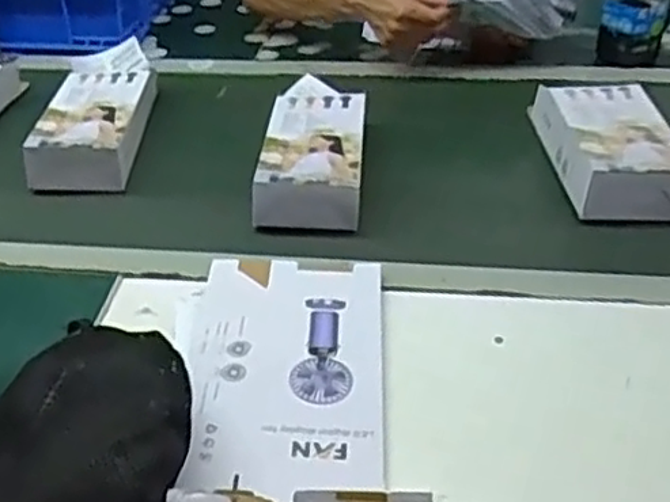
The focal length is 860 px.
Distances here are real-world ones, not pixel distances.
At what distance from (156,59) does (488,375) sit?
0.678 metres

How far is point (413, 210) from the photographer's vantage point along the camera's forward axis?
816 millimetres

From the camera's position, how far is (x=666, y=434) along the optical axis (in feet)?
1.935

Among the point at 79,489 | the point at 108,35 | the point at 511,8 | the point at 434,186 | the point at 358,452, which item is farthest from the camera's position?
the point at 108,35

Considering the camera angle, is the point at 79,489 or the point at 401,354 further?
the point at 401,354

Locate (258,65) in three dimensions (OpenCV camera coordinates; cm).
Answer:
(-9.7, -23.6, 108.8)

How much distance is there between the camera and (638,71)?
1022mm

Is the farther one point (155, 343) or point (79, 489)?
point (155, 343)

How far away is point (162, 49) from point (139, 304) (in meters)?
0.533

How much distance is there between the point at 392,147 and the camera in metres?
0.850

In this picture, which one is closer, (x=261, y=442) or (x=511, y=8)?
(x=261, y=442)

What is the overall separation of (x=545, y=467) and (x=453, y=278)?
19.8 centimetres

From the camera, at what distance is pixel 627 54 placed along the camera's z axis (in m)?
1.022

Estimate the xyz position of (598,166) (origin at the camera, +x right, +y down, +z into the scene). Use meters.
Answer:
(0.232, -0.075, 0.767)

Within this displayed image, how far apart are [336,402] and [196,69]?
60.7cm

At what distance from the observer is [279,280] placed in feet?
2.301

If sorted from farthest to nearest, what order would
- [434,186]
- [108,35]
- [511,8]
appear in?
[108,35], [511,8], [434,186]

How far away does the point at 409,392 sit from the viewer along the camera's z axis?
614 millimetres

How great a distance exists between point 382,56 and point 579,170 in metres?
0.404

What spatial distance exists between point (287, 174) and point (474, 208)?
0.188 metres

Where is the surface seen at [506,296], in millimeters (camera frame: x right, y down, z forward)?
(138, 37, 696)

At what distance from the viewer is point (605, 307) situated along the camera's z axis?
677mm

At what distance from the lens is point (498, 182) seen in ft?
2.778
